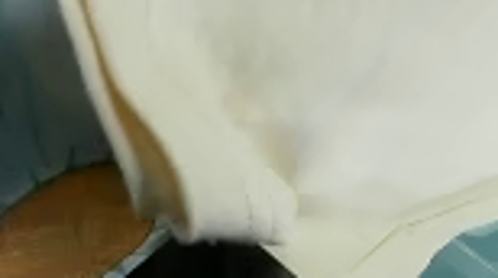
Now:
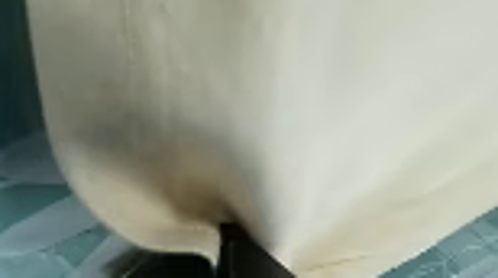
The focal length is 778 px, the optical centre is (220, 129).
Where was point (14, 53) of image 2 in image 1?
out of view
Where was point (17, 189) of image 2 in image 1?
out of view
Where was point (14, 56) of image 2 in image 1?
out of view
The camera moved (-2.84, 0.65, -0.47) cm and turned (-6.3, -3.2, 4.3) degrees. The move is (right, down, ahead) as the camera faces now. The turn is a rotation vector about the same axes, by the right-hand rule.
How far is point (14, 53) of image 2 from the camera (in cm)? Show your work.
In image 1: out of view, so can't triangulate
Estimated depth ≈ 10.7 cm
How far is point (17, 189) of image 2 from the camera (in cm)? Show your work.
In image 1: out of view, so can't triangulate
Estimated depth ≈ 12.7 cm
